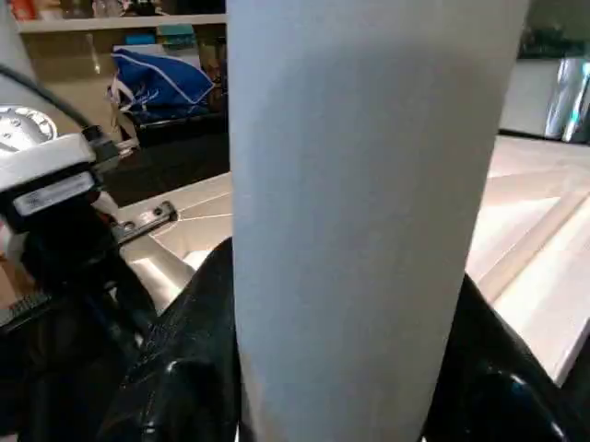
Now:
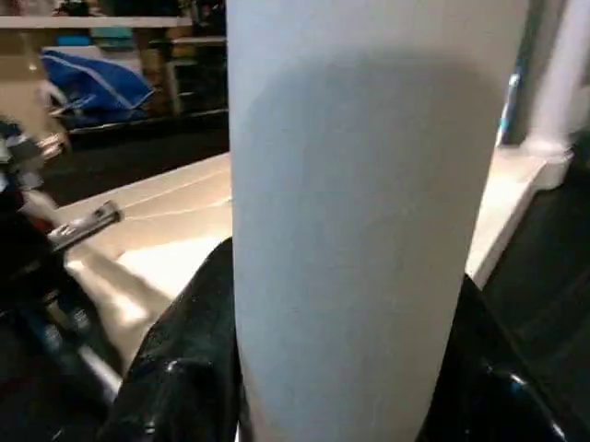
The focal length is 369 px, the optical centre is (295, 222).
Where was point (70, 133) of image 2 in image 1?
[137, 128]
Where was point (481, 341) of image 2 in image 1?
on the gripper
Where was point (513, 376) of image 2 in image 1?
on the gripper
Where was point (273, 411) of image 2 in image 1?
moved
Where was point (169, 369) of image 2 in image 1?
on the gripper
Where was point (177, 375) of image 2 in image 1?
on the gripper
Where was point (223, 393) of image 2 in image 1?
on the gripper
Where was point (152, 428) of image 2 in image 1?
on the gripper
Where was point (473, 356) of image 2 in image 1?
on the gripper
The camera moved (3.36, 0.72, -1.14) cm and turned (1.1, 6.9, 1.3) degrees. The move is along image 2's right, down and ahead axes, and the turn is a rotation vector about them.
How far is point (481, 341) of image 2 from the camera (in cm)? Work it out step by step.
Match in image 1: it moves with the camera, so can't triangulate
Depth ≈ 6.3 cm
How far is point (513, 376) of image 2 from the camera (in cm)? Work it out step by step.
Match in image 1: it moves with the camera, so can't triangulate
Depth ≈ 5.6 cm
